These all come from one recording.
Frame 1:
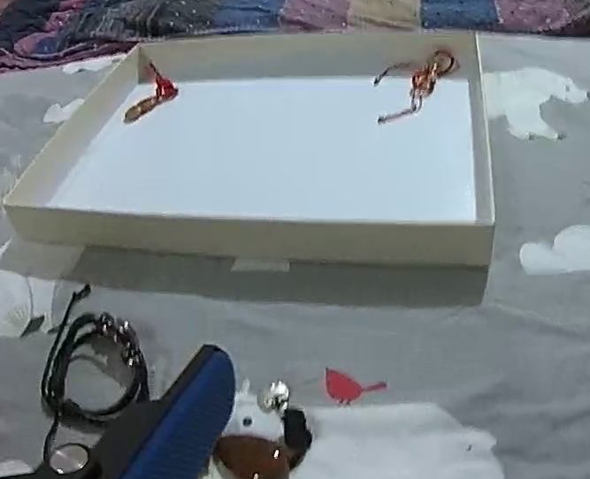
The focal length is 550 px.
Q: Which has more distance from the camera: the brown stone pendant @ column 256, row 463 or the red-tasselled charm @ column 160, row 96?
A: That would be the red-tasselled charm.
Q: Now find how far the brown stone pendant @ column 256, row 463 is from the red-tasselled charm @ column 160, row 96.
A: About 35.3 centimeters apart.
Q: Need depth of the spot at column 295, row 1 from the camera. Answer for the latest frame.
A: Somewhere near 119.3 centimeters.
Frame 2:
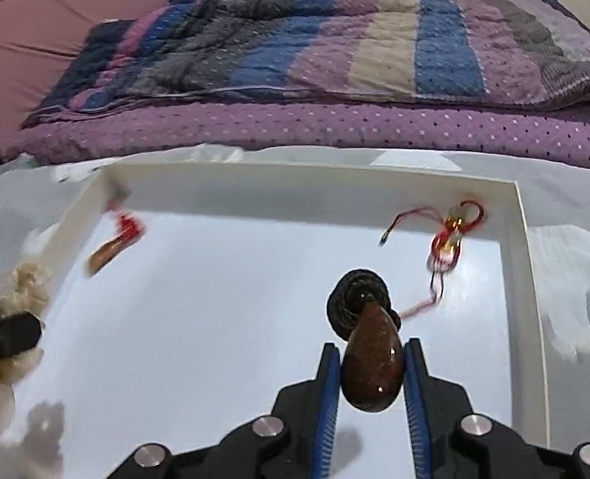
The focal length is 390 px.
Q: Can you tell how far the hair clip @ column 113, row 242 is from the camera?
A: It's 28.6 centimeters away.
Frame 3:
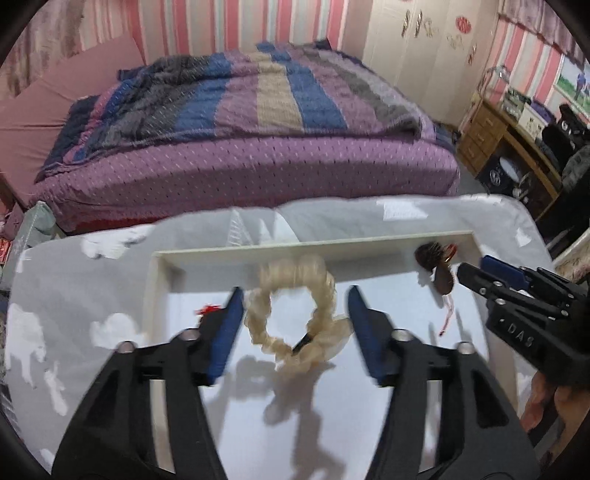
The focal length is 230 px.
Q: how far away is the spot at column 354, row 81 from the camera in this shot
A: Around 105.4 centimeters.
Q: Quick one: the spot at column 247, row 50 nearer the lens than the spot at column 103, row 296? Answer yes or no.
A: no
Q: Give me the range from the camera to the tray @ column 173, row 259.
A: 16.7 centimeters from the camera.
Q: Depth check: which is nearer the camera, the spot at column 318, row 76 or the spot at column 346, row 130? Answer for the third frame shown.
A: The spot at column 346, row 130 is the nearer one.
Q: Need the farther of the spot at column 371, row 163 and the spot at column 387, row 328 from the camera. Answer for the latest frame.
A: The spot at column 371, row 163 is further away.
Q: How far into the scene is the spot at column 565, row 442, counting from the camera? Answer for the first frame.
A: I'd estimate 20.8 centimeters.
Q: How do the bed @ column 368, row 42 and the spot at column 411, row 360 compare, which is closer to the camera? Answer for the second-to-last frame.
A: Going with the spot at column 411, row 360.
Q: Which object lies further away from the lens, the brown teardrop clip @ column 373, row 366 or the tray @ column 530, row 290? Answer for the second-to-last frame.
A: The tray.
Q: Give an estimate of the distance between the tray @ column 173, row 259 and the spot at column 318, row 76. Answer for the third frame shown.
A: Around 131.2 centimeters, point to point.
